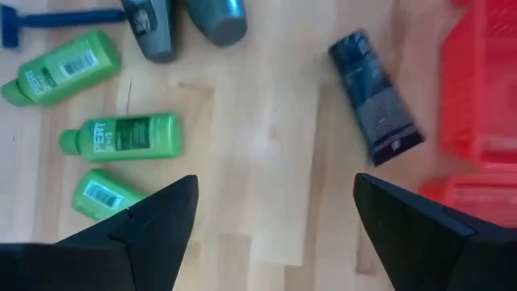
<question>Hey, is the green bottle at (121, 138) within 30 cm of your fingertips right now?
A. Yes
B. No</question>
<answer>A</answer>
